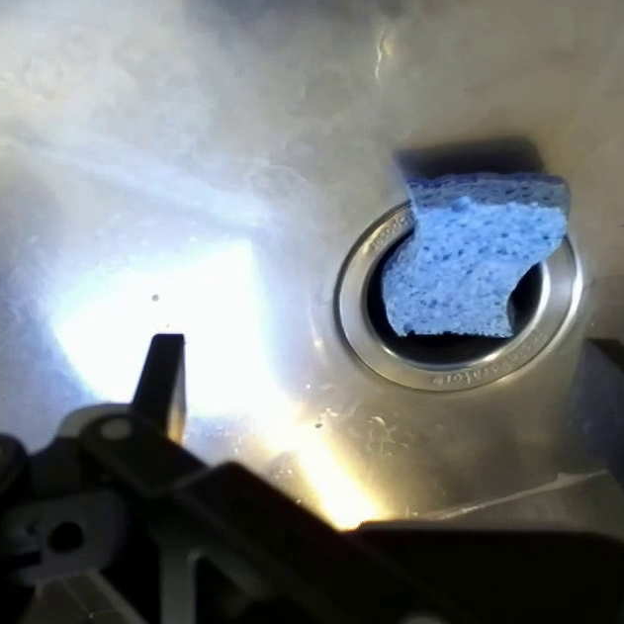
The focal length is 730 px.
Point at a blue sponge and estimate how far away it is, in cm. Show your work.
Pixel: (490, 218)
Edge pixels: (394, 252), (549, 255)
Span in the image = √((549 - 394)² + (255 - 252)²) = 155 px
Real span ≈ 6.9 cm
Distance = focal length · real span / span in the image = 730 · 6.9 / 155 = 32.5 cm
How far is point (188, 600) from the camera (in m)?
0.100
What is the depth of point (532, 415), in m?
0.396
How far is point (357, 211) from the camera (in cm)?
33.4
